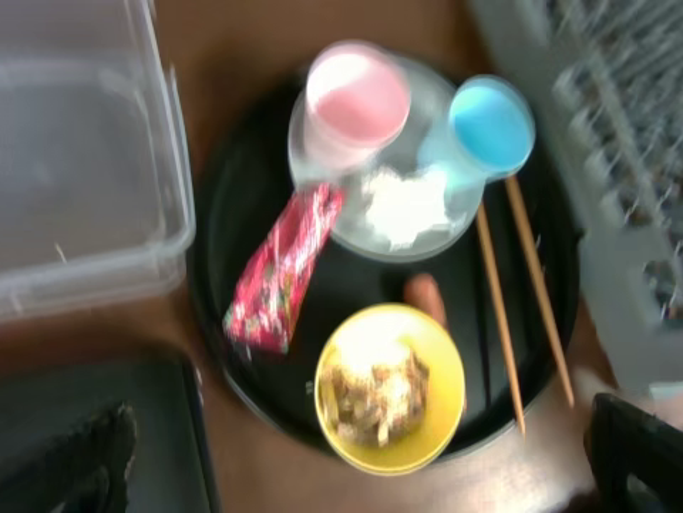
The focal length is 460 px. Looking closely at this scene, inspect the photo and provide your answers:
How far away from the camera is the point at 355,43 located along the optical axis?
44.5cm

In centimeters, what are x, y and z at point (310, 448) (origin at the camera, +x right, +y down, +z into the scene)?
(-2.3, 14.6, 35.4)

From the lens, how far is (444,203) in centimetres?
42.2

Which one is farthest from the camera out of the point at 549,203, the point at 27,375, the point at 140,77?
the point at 549,203

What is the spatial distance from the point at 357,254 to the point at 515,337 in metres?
0.173

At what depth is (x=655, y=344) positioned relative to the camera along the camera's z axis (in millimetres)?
405

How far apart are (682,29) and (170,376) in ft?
1.951

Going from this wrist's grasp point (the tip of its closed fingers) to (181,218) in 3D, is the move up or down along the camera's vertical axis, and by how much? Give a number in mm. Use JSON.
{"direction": "up", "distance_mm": 56}

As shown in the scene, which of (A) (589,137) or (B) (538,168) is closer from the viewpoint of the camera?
(A) (589,137)

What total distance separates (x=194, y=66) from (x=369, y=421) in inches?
12.91

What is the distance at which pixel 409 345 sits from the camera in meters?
0.389

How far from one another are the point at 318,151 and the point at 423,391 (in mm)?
214

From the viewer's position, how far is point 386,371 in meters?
0.377

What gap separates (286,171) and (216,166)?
2.30 inches

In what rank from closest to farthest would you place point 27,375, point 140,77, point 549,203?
point 27,375
point 140,77
point 549,203

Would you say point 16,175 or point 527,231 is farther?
point 527,231

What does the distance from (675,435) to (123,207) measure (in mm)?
371

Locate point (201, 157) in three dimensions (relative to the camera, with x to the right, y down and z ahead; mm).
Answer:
(-115, -82, 387)

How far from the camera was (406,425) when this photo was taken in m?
0.368

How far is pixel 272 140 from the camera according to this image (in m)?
0.403

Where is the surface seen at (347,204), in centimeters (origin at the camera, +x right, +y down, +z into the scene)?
(0.6, -4.5, 40.5)

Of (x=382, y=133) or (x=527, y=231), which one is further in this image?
(x=527, y=231)

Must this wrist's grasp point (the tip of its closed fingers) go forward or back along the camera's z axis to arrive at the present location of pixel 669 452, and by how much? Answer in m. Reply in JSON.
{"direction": "back", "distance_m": 0.027}

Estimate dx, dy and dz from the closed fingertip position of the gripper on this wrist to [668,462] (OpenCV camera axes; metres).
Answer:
(0.047, -0.002, -0.027)

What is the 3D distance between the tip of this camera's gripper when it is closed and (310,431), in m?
0.289

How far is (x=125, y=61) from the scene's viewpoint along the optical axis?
378 mm

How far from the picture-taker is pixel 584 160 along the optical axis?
1.387 ft
